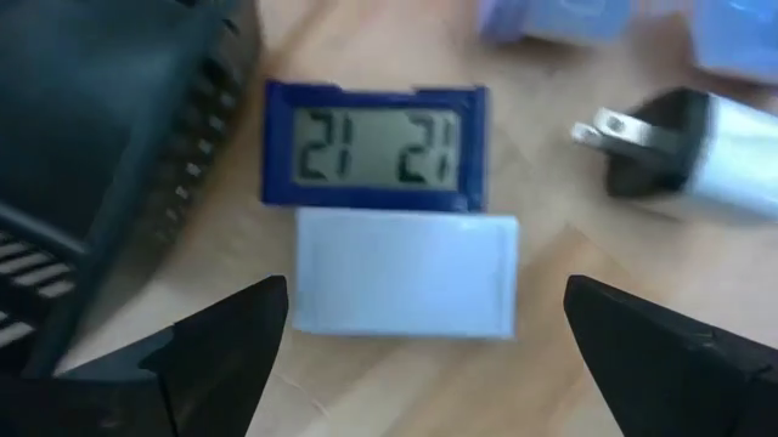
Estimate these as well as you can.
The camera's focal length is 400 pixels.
Which side of centre would the short silver-and-black plug adapter appear on in a copy of this photo wrongly mirrored left-to-right once, left or right? -> Left.
If the short silver-and-black plug adapter gets towed away from the middle of the image, which side goes first, right or left? -> Right.
